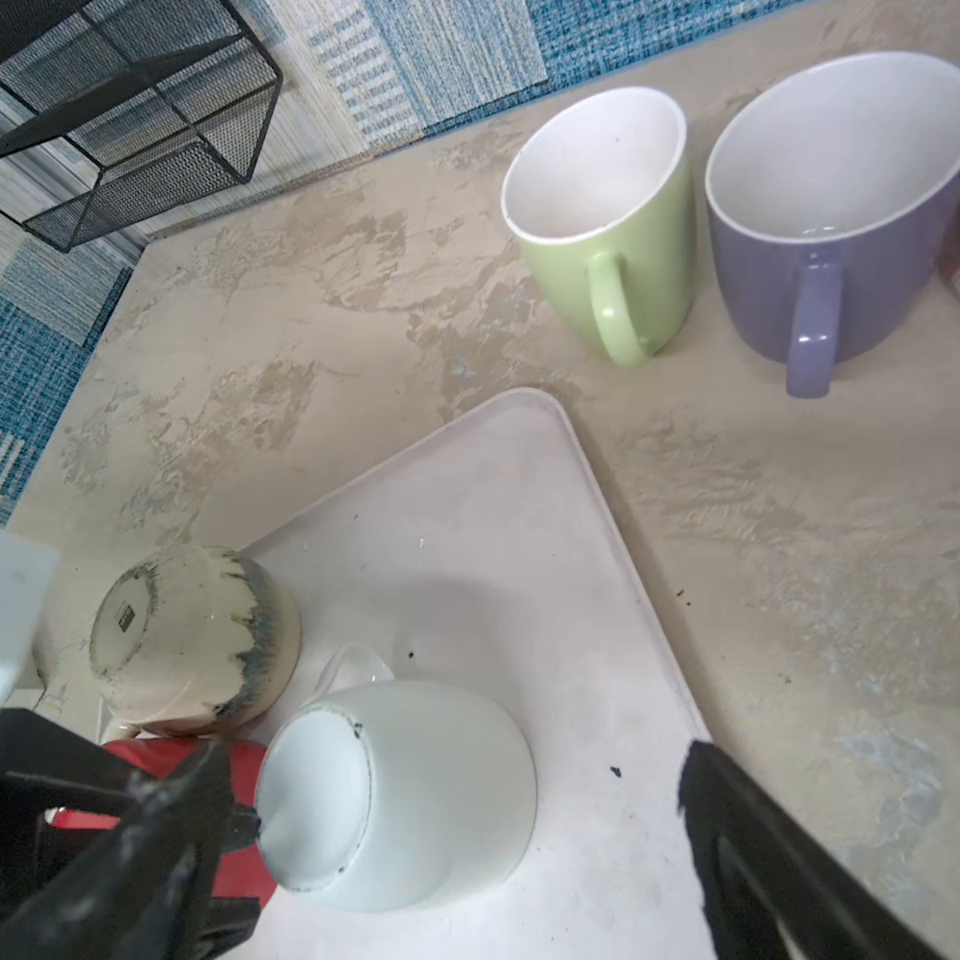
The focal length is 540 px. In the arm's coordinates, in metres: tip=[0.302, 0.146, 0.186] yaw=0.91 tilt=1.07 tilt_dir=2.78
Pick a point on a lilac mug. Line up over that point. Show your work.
Lilac mug: pixel (836, 171)
Going straight down, the gripper lands at: (645, 795)
Offset right in the image: about 0.136 m
Offset up in the image: about 0.230 m
Image right, in the arm's axes = (cos(yaw), sin(yaw)) = (cos(0.91), sin(0.91)) = (0.614, 0.790)
Image up, in the arm's axes = (-sin(yaw), cos(yaw)) = (-0.790, 0.614)
Move = offset right * image right + offset up * image up = 0.136 * (0.614, 0.790) + 0.230 * (-0.790, 0.614) = (-0.098, 0.249) m
Target = tip + move = (0.302, 0.146) + (-0.098, 0.249) = (0.204, 0.395) m
Distance to move = sqrt((-0.098)^2 + 0.249^2) = 0.268 m
Lined up already (within 0.02 m)? 0.268 >= 0.02, so no
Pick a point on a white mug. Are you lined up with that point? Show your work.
White mug: pixel (398, 768)
Going straight down, the gripper lands at: (645, 795)
Offset right in the image: about -0.060 m
Offset up in the image: about 0.007 m
Image right, in the arm's axes = (cos(yaw), sin(yaw)) = (cos(0.91), sin(0.91)) = (0.614, 0.790)
Image up, in the arm's axes = (-sin(yaw), cos(yaw)) = (-0.790, 0.614)
Move = offset right * image right + offset up * image up = -0.060 * (0.614, 0.790) + 0.007 * (-0.790, 0.614) = (-0.042, -0.043) m
Target = tip + move = (0.302, 0.146) + (-0.042, -0.043) = (0.260, 0.103) m
Distance to move = sqrt((-0.042)^2 + (-0.043)^2) = 0.060 m
Lined up (within 0.02 m)? 0.060 >= 0.02, so no
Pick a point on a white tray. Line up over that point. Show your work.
White tray: pixel (462, 562)
Going straight down, the gripper lands at: (645, 795)
Offset right in the image: about -0.080 m
Offset up in the image: about 0.108 m
Image right, in the arm's axes = (cos(yaw), sin(yaw)) = (cos(0.91), sin(0.91)) = (0.614, 0.790)
Image up, in the arm's axes = (-sin(yaw), cos(yaw)) = (-0.790, 0.614)
Move = offset right * image right + offset up * image up = -0.080 * (0.614, 0.790) + 0.108 * (-0.790, 0.614) = (-0.134, 0.003) m
Target = tip + move = (0.302, 0.146) + (-0.134, 0.003) = (0.168, 0.149) m
Distance to move = sqrt((-0.134)^2 + 0.003^2) = 0.134 m
Lined up already (within 0.02 m)? 0.134 >= 0.02, so no
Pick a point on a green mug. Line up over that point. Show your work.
Green mug: pixel (596, 185)
Going straight down, the gripper lands at: (645, 795)
Offset right in the image: about 0.035 m (measured in the arm's xy plane; from this camera angle, the point appears left of the landing spot)
Offset up in the image: about 0.256 m
Image right, in the arm's axes = (cos(yaw), sin(yaw)) = (cos(0.91), sin(0.91)) = (0.614, 0.790)
Image up, in the arm's axes = (-sin(yaw), cos(yaw)) = (-0.790, 0.614)
Move = offset right * image right + offset up * image up = 0.035 * (0.614, 0.790) + 0.256 * (-0.790, 0.614) = (-0.181, 0.185) m
Target = tip + move = (0.302, 0.146) + (-0.181, 0.185) = (0.121, 0.331) m
Distance to move = sqrt((-0.181)^2 + 0.185^2) = 0.259 m
Lined up already (within 0.02 m)? 0.259 >= 0.02, so no
